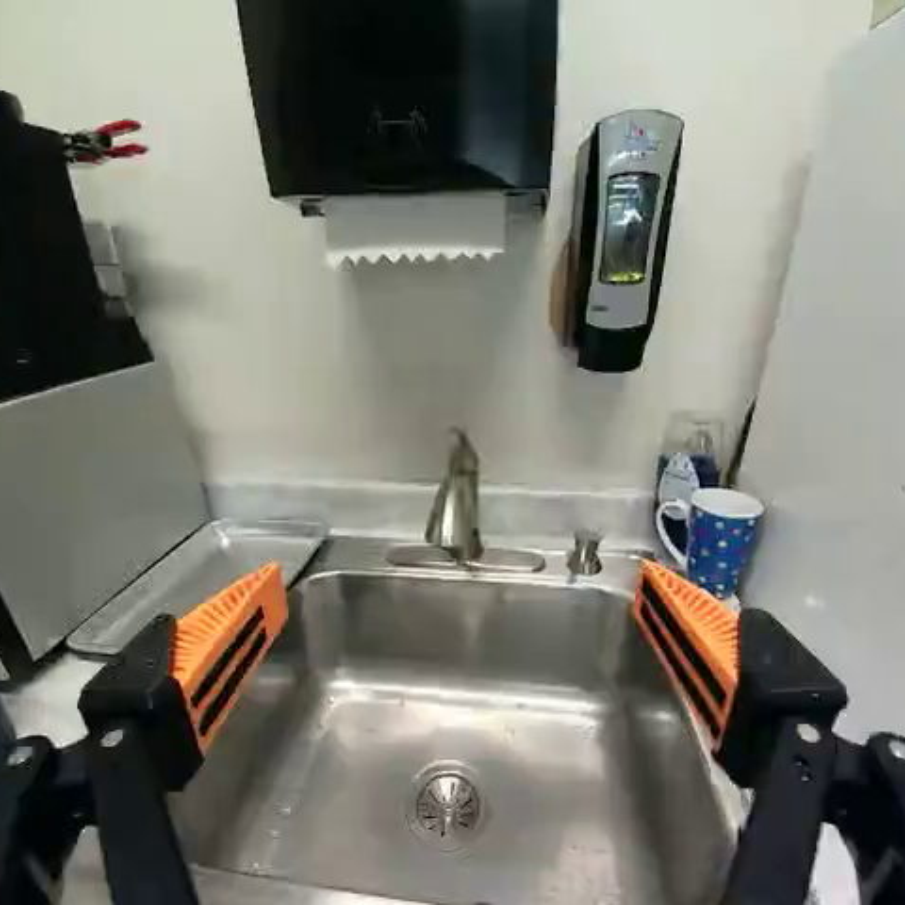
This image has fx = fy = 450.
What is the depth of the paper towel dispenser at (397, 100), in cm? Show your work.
Physical size ≈ 28.8 cm
Edges: (253, 100), (553, 100)
Apparent size = 553 − 253 = 300 px
Depth = focal length × physical size / apparent size = 450 × 28.8 / 300 = 43.2 cm
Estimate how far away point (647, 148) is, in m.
0.51
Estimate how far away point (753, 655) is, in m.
0.12
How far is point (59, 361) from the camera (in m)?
0.56
